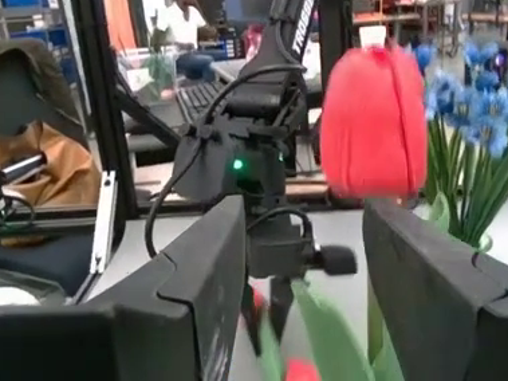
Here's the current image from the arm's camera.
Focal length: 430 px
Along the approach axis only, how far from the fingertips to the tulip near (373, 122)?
0.018 metres
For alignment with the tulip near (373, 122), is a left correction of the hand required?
no
